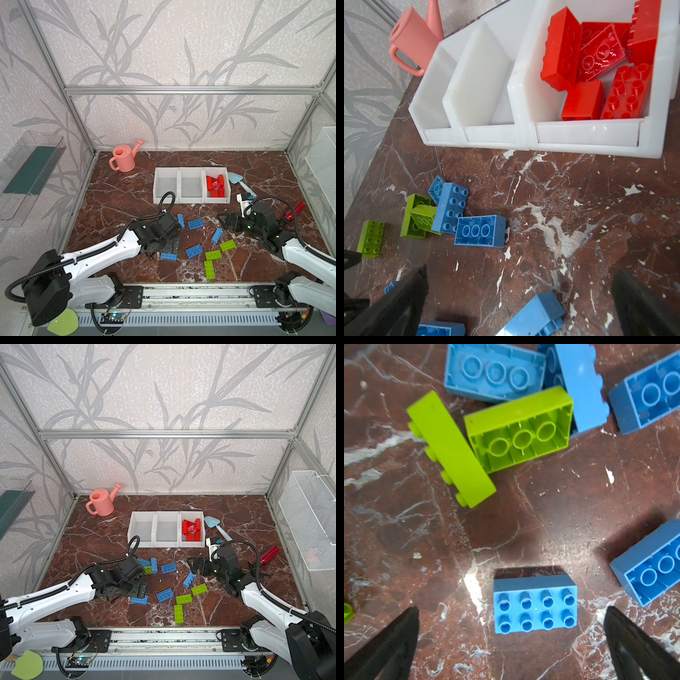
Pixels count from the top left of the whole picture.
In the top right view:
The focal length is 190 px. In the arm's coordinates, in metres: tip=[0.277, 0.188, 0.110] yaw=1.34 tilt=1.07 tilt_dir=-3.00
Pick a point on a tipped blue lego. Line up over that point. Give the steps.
Tipped blue lego: at (534, 316)
Going straight down, the gripper lands at: (578, 276)
Error right in the image ≈ -0.029 m
Error up in the image ≈ -0.025 m
Image right, in the arm's axes = (cos(yaw), sin(yaw)) = (cos(1.34), sin(1.34)) = (0.229, 0.973)
Image up, in the arm's axes = (-sin(yaw), cos(yaw)) = (-0.973, 0.229)
Move = error right × image right + error up × image up = -0.029 × (0.229, 0.973) + (-0.025) × (-0.973, 0.229) = (0.018, -0.034) m
New position = tip + move = (0.277, 0.188) + (0.018, -0.034) = (0.295, 0.154) m
Length of the move = √(0.018² + (-0.034)²) = 0.038 m
Lined up before the move (within 0.02 m)? 0.038 ≥ 0.02, so no
